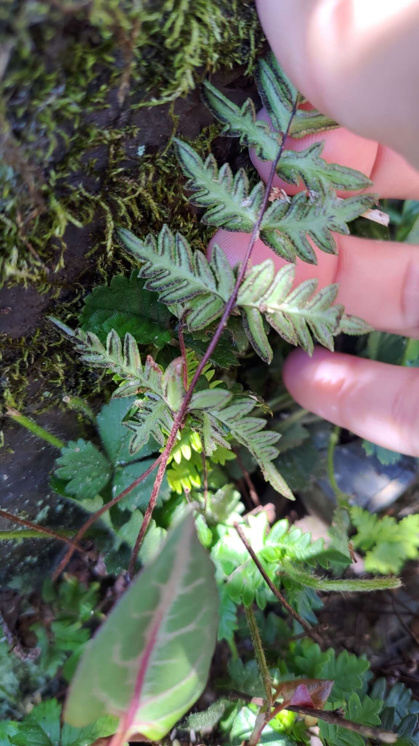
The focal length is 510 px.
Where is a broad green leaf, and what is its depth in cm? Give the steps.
Pixel: (126, 312)
Endpoints: (84, 300), (168, 324)
Apparent size = √((168 - 84)² + (324 - 300)²) = 87 px
Physical size ≈ 1.9 cm
Depth = focal length · physical size / apparent size = 510 · 1.9 / 87 = 11.1 cm
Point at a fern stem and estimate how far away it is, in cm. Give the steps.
Pixel: (206, 355)
Endpoints: (132, 571), (296, 101)
Apparent size = √((296 - 132)² + (571 - 101)²) = 498 px
Physical size ≈ 9.4 cm
Depth = focal length · physical size / apparent size = 510 · 9.4 / 498 = 9.6 cm
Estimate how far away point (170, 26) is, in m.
0.083
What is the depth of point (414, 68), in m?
0.074
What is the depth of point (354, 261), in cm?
14.4
